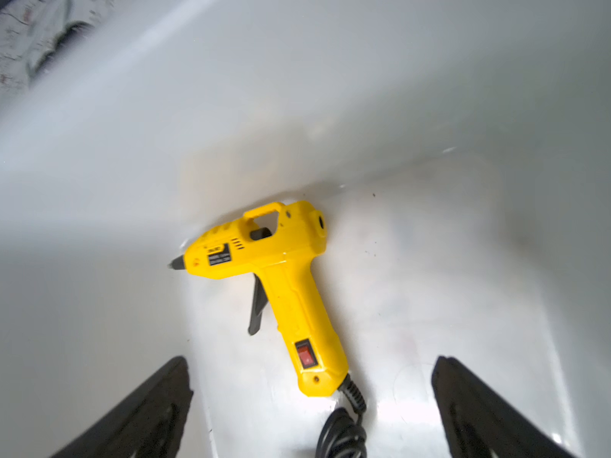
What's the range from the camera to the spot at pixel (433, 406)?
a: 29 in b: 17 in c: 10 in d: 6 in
d
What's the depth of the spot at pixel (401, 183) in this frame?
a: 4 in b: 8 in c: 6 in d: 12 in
c
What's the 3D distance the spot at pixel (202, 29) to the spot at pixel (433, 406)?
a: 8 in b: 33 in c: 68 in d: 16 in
a
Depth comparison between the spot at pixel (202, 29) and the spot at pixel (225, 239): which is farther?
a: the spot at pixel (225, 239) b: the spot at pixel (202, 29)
a
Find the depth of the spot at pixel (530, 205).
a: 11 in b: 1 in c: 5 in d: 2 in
c
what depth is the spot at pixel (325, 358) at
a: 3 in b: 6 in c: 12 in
b
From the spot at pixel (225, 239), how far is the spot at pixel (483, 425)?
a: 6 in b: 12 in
a
